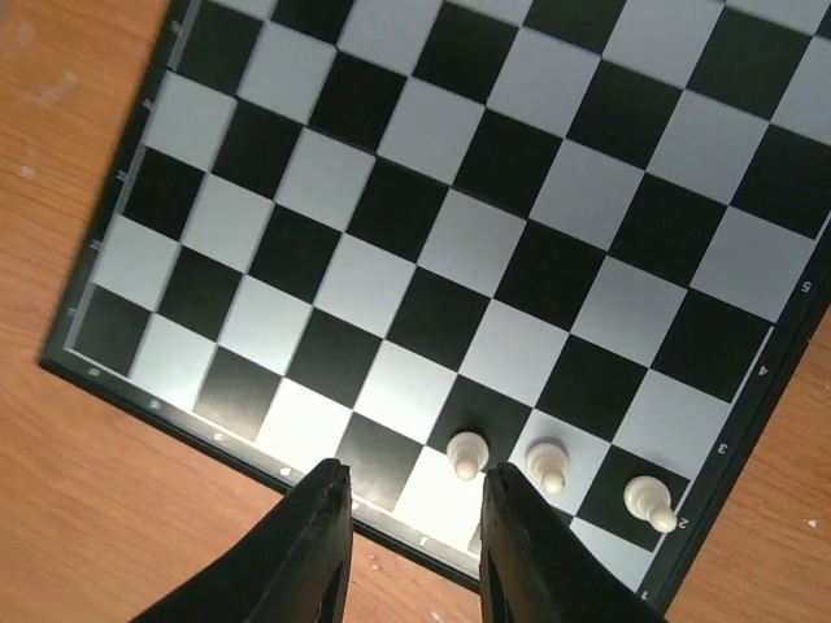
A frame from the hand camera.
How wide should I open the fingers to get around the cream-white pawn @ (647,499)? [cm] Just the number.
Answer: 1.5
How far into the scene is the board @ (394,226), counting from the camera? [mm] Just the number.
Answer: 197
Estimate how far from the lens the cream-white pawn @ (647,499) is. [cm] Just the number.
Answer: 18.1
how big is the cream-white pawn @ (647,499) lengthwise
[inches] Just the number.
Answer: 0.9
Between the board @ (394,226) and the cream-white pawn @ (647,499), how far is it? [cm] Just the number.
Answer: 13.6
